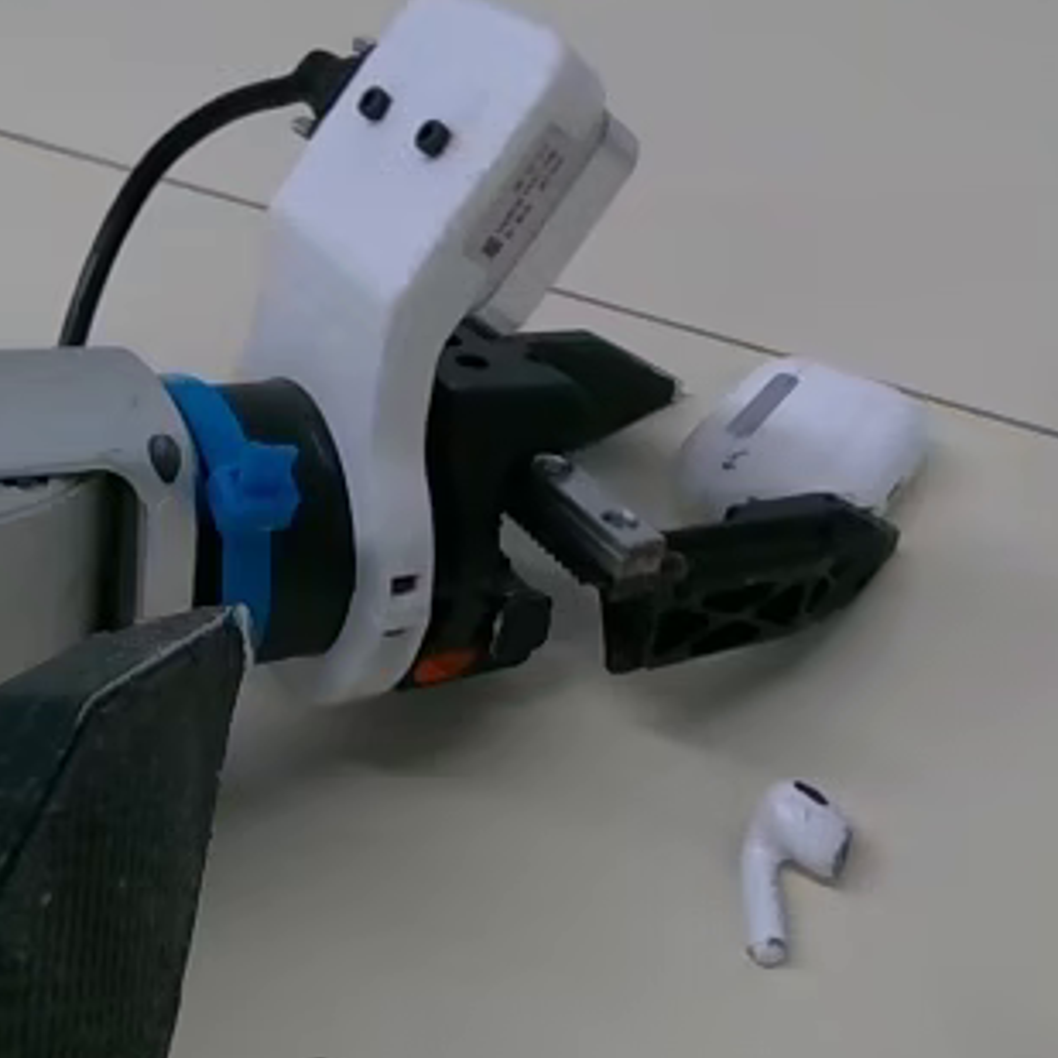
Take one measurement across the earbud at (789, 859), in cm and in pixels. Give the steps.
Actual size: about 2.8 cm
Edge pixels: (746, 946), (821, 796)
Size in the image = sqrt((821 - 746)^2 + (946 - 796)^2) = 168 px
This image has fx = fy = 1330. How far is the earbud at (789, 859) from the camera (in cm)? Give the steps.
Distance = focal length * actual size / size in the image = 1330 * 2.8 / 168 = 22.2 cm
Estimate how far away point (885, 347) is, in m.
0.331
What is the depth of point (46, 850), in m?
0.067
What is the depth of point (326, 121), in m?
0.216
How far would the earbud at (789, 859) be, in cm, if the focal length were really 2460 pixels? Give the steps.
Distance = focal length * actual size / size in the image = 2460 * 2.8 / 168 = 41.0 cm
